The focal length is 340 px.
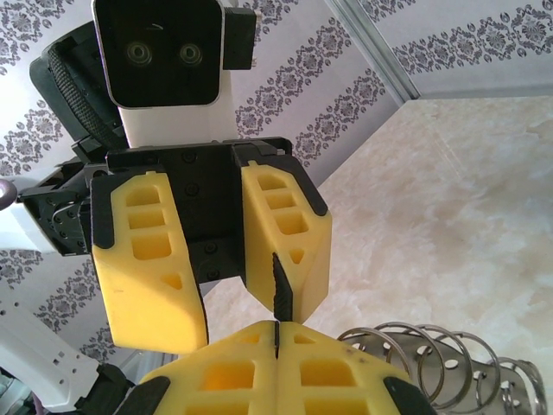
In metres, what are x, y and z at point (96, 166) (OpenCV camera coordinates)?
(-0.080, -0.020, 0.149)

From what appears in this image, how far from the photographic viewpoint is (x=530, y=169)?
14.67 inches

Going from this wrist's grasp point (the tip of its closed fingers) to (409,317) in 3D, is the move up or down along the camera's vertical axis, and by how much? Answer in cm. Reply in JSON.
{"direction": "down", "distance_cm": 7.5}

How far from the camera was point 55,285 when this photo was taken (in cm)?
74.9

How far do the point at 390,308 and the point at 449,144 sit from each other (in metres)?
0.283

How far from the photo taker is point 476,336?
11.18 inches

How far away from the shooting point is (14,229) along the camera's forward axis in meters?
0.251

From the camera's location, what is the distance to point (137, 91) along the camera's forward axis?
130mm

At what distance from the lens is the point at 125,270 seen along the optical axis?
0.302 feet

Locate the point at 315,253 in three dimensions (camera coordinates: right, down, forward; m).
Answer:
(0.012, 0.013, 0.106)

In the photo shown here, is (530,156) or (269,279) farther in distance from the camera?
(530,156)

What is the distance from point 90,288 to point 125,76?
2.533ft

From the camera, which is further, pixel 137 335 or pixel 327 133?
pixel 327 133

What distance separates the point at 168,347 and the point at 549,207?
37.7 cm

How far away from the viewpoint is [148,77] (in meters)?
0.128

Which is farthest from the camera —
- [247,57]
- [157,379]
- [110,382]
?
[110,382]

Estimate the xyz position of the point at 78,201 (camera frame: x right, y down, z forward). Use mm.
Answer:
(-134, -6, 227)

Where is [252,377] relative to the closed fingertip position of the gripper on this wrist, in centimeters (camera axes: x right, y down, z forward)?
(-0.5, -0.2, -2.5)

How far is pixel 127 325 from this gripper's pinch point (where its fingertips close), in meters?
0.044

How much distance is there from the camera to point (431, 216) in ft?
1.421

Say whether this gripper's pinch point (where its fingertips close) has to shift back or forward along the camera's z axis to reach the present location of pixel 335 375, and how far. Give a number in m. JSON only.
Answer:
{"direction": "back", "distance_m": 0.021}

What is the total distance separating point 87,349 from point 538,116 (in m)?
0.981

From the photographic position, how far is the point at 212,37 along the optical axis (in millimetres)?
127

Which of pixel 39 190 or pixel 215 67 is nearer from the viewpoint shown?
pixel 215 67

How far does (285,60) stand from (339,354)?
0.730 m

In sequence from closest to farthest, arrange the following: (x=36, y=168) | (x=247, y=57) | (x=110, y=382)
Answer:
1. (x=247, y=57)
2. (x=110, y=382)
3. (x=36, y=168)

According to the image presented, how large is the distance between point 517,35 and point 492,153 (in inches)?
6.70
